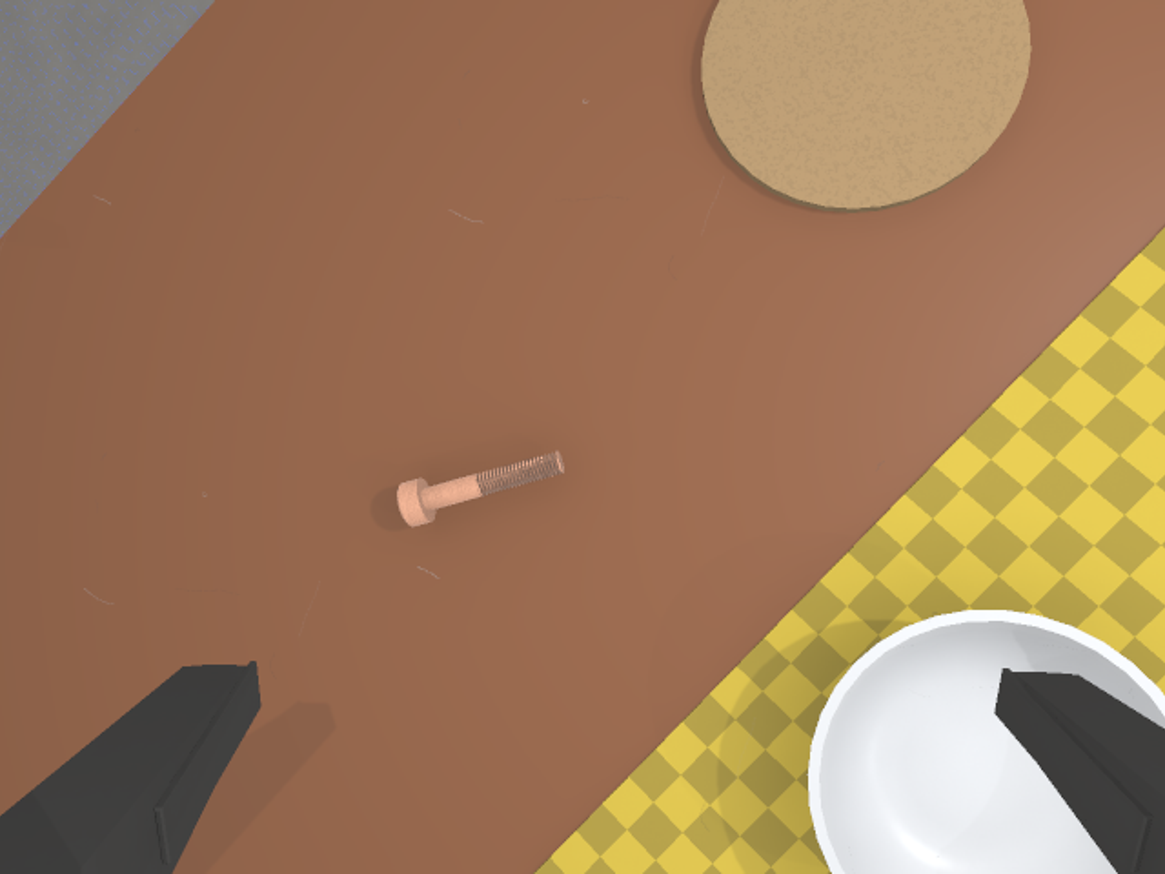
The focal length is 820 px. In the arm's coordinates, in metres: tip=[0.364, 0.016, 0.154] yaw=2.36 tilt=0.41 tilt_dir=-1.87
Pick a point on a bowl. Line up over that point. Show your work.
Bowl: at (947, 754)
Going straight down, the gripper lands at: (682, 575)
Gap right in the image ≈ 0.076 m
Gap up in the image ≈ -0.048 m
Image right, in the arm's axes = (cos(yaw), sin(yaw)) = (cos(2.36), sin(2.36)) = (-0.710, 0.704)
Image up, in the arm's axes = (-sin(yaw), cos(yaw)) = (-0.704, -0.710)
Move = gap right × image right + gap up × image up = 0.076 × (-0.710, 0.704) + (-0.048) × (-0.704, -0.710) = (-0.020, 0.088) m
Target = tip + move = (0.364, 0.016) + (-0.020, 0.088) = (0.344, 0.104) m
Distance to move = √((-0.020)² + 0.088²) = 0.090 m
Lined up already (within 0.02 m)? 0.090 ≥ 0.02, so no
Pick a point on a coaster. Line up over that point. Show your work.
Coaster: at (861, 93)
Going straight down, the gripper lands at: (682, 575)
Gap right in the image ≈ 0.056 m
Gap up in the image ≈ 0.154 m
Image right, in the arm's axes = (cos(yaw), sin(yaw)) = (cos(2.36), sin(2.36)) = (-0.710, 0.704)
Image up, in the arm's axes = (-sin(yaw), cos(yaw)) = (-0.704, -0.710)
Move = gap right × image right + gap up × image up = 0.056 × (-0.710, 0.704) + 0.154 × (-0.704, -0.710) = (-0.148, -0.070) m
Target = tip + move = (0.364, 0.016) + (-0.148, -0.070) = (0.216, -0.054) m
Distance to move = √((-0.148)² + (-0.070)²) = 0.164 m
Lined up already (within 0.02 m)? 0.164 ≥ 0.02, so no
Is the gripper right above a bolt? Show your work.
Bolt: at (470, 487)
Going straight down, the gripper lands at: (682, 575)
Gap right in the image ≈ -0.068 m
Gap up in the image ≈ 0.028 m
Image right, in the arm's axes = (cos(yaw), sin(yaw)) = (cos(2.36), sin(2.36)) = (-0.710, 0.704)
Image up, in the arm's axes = (-sin(yaw), cos(yaw)) = (-0.704, -0.710)
Move = gap right × image right + gap up × image up = -0.068 × (-0.710, 0.704) + 0.028 × (-0.704, -0.710) = (0.029, -0.068) m
Target = tip + move = (0.364, 0.016) + (0.029, -0.068) = (0.393, -0.052) m
Distance to move = √(0.029² + (-0.068)²) = 0.074 m
Lined up (within 0.02 m)? 0.074 ≥ 0.02, so no
